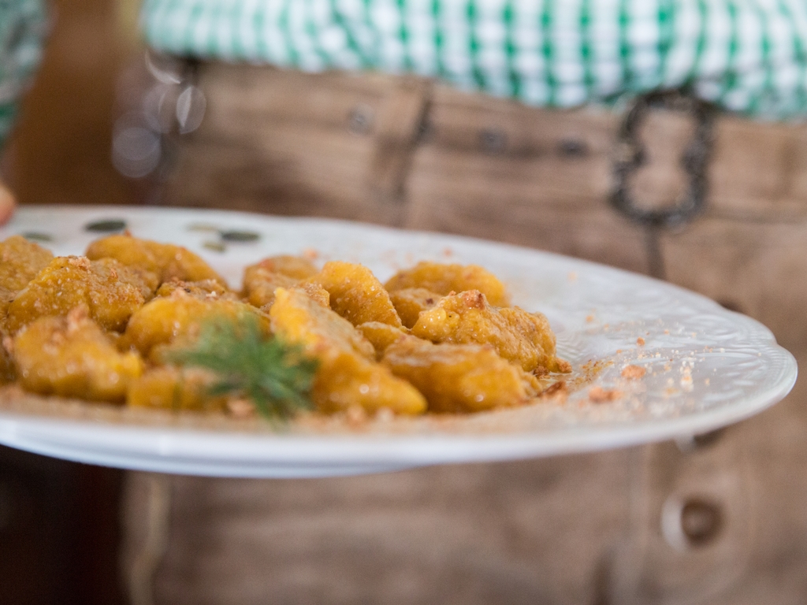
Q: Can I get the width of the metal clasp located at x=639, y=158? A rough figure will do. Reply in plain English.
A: The metal clasp located at x=639, y=158 has a width of 45 mm.
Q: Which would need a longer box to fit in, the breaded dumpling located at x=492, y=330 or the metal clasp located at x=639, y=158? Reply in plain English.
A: When sizing up the breaded dumpling located at x=492, y=330 and the metal clasp located at x=639, y=158, the larger one is the metal clasp.
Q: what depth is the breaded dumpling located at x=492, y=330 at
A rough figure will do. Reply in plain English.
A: Seen from the camera, the breaded dumpling located at x=492, y=330 lies at a depth of 378 mm.
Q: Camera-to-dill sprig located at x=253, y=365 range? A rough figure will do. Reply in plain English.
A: Along the camera's viewing axis, the dill sprig located at x=253, y=365 is 318 mm out.
